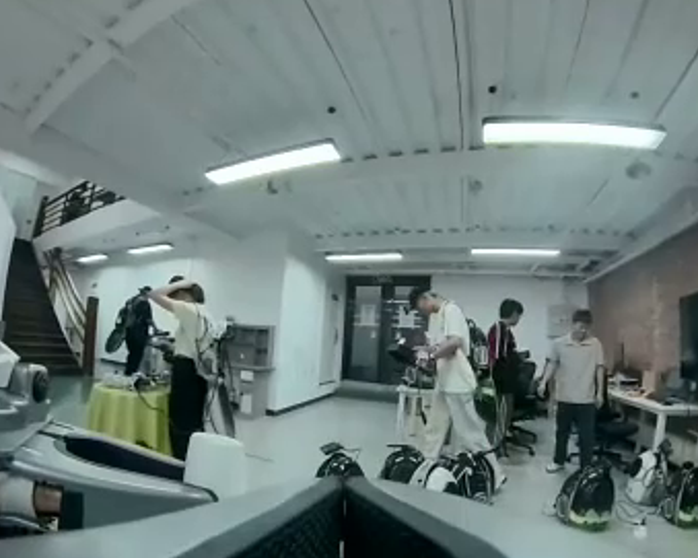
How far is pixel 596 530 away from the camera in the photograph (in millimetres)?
1275

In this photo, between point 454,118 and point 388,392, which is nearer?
point 454,118

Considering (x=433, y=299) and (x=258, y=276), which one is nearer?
(x=433, y=299)

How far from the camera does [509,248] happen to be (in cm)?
404.1

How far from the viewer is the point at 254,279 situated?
15.689 ft

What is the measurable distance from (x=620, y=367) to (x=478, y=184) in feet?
9.617

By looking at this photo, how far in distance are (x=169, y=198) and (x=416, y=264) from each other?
12.767 feet

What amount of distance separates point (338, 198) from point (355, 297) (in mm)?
2176

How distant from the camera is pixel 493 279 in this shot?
17.200ft

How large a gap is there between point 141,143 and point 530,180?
399.8 cm

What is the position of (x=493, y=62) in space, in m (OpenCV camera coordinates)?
(0.912, -1.413, 1.747)

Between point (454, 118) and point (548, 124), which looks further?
point (454, 118)

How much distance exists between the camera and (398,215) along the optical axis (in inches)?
170.31

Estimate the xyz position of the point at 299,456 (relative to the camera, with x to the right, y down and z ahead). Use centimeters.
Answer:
(-49.0, 173.7, 273.0)

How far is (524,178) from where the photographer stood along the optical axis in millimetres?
3020

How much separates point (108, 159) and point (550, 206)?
5.203 m

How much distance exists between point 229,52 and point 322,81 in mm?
662

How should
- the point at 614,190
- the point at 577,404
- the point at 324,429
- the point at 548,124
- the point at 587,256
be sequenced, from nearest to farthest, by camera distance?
the point at 548,124 < the point at 577,404 < the point at 614,190 < the point at 324,429 < the point at 587,256

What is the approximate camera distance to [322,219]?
15.264 feet

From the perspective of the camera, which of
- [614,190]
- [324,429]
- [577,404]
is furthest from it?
[324,429]

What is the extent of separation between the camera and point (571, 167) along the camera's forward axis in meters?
2.662

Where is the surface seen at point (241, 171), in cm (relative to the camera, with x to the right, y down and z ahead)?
(-89.2, -91.9, 253.3)

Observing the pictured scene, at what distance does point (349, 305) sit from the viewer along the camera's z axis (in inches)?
222.03
